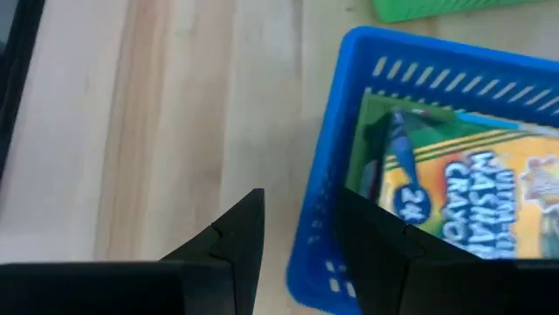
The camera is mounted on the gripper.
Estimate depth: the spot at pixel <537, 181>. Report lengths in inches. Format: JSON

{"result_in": 4.4}

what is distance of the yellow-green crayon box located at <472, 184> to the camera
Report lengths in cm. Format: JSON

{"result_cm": 11.1}

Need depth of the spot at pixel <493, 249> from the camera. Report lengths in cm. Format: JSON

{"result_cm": 10.5}

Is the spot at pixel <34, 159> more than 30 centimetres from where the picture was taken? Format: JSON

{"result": false}

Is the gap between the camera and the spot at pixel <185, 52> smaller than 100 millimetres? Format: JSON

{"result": false}

